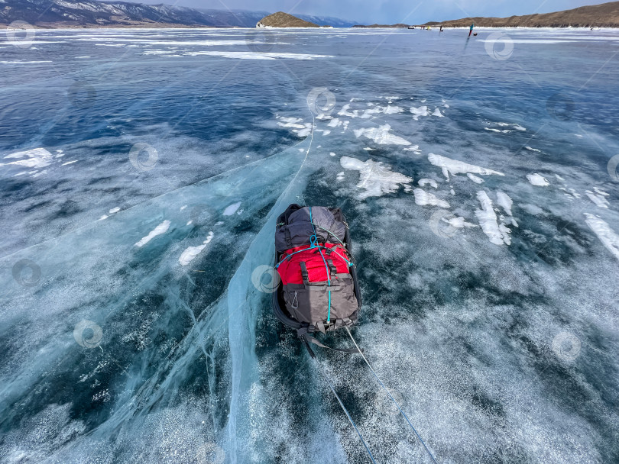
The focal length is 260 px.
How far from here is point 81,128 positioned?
873 cm

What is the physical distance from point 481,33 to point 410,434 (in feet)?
275

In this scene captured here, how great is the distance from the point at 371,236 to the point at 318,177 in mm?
2319

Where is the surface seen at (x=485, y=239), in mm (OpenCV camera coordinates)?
(2966, 122, 4449)

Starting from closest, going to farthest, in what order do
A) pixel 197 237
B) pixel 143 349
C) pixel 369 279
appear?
1. pixel 143 349
2. pixel 369 279
3. pixel 197 237

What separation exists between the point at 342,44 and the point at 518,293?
41.7 metres

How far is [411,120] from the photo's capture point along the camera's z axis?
31.0 feet

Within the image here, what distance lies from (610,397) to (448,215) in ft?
10.2

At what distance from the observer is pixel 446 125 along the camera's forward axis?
9062 mm

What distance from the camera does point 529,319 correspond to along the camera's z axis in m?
3.26

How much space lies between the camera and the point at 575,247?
4.24 m

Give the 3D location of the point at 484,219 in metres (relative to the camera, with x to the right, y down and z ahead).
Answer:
(3.23, -0.23, 4.86)

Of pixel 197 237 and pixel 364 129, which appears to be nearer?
pixel 197 237

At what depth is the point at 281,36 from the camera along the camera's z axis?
179ft

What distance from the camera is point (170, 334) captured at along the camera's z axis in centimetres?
313

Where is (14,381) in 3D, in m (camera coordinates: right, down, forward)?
(-3.02, 1.54, 2.71)

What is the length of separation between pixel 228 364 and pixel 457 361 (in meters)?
2.50

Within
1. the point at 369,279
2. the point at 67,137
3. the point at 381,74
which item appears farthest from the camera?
the point at 381,74

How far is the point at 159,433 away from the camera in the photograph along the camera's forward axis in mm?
2398

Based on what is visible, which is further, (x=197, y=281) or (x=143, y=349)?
(x=197, y=281)

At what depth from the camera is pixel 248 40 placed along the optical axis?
44156 millimetres

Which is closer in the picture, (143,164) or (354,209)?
(354,209)

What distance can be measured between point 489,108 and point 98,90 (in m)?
18.0
